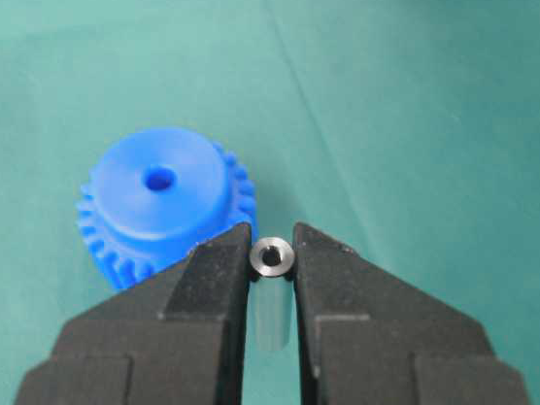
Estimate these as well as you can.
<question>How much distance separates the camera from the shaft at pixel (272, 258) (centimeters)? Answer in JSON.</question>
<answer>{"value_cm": 14.6}</answer>
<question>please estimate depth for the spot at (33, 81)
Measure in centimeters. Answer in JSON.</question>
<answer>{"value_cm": 36.7}</answer>
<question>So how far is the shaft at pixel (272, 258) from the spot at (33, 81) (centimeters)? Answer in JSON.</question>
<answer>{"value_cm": 27.4}</answer>
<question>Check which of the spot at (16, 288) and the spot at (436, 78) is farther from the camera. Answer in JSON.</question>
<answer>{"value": "spot at (436, 78)"}</answer>
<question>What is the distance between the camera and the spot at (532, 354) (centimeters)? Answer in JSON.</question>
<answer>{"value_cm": 26.4}</answer>
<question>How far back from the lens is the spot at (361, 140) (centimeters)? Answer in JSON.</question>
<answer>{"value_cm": 33.6}</answer>
